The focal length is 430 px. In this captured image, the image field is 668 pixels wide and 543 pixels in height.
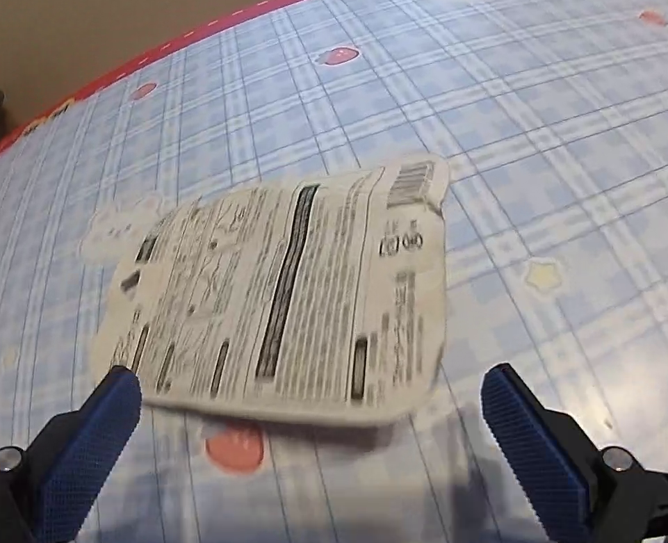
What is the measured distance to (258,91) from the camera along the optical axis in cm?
32.2

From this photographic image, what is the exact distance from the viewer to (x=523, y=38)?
0.287m

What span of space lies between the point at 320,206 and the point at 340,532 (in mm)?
151

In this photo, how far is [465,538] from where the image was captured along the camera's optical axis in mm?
139

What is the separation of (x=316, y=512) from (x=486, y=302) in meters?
0.119

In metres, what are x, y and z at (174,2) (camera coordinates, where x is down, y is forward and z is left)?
(-0.725, 0.935, 0.427)

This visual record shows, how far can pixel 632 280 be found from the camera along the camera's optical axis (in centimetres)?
17.3

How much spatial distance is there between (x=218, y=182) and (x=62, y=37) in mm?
1046

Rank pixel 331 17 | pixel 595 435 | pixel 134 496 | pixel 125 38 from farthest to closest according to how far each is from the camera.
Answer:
pixel 125 38 → pixel 331 17 → pixel 134 496 → pixel 595 435

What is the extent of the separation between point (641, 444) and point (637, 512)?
11.9cm

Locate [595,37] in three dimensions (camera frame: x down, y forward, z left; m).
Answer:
(-0.193, 0.271, -0.223)

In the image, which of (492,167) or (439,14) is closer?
(492,167)

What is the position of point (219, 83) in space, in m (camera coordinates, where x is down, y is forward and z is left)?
(-0.167, 0.346, 0.101)

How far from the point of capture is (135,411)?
0.349 ft

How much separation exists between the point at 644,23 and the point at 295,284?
39.5 centimetres

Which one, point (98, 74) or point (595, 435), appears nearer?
point (595, 435)

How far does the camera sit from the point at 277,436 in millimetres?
180

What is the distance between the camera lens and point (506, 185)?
21.9 cm

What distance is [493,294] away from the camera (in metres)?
0.190

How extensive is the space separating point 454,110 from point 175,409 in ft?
0.797

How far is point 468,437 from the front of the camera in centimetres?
16.1

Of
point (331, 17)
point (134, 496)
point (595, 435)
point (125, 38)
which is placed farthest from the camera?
point (125, 38)

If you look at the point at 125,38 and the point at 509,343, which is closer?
the point at 509,343
